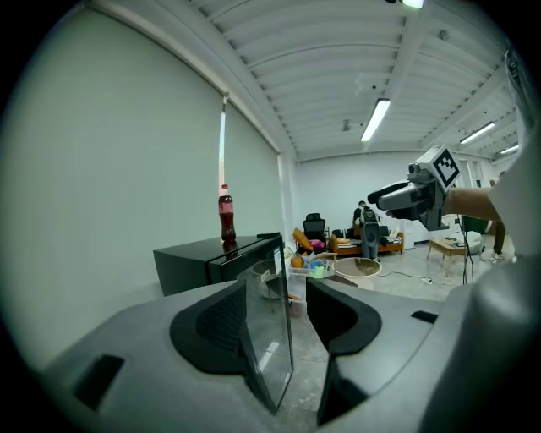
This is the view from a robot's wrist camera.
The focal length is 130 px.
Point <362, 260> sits 62.4 in from the camera.
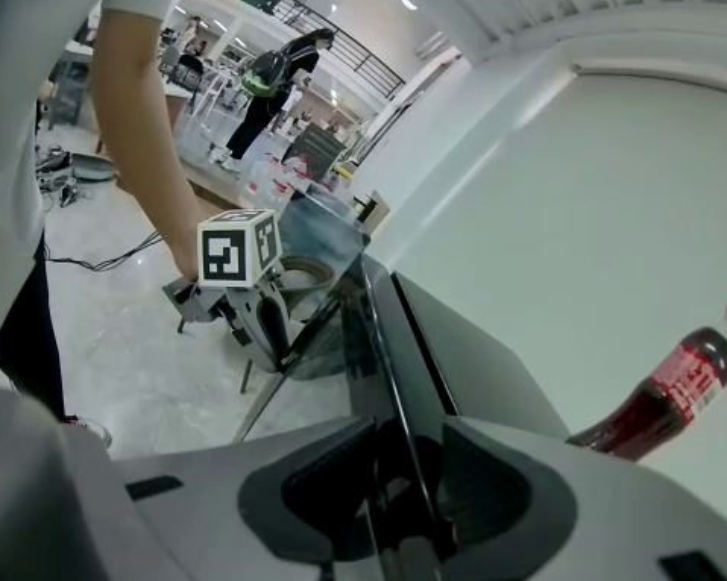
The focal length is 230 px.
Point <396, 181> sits 62.9 in from the camera.
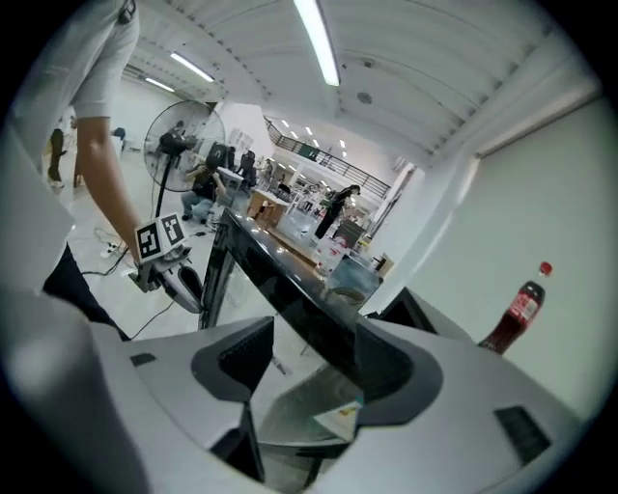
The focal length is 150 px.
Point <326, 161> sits 247.2 in from the camera.
